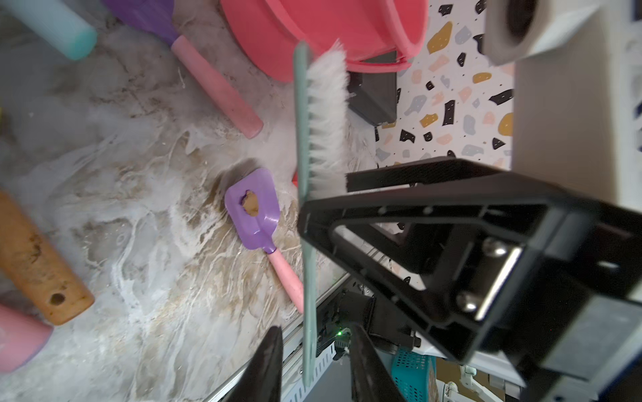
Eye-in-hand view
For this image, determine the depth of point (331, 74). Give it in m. 0.102 m.
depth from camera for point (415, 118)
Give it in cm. It's 59.3 cm away.
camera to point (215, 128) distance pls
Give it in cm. It's about 24.7 cm away.
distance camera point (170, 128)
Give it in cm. Maybe 21.2 cm.
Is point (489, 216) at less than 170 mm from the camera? yes
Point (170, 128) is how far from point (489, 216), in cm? About 24.9 cm, straight-line.
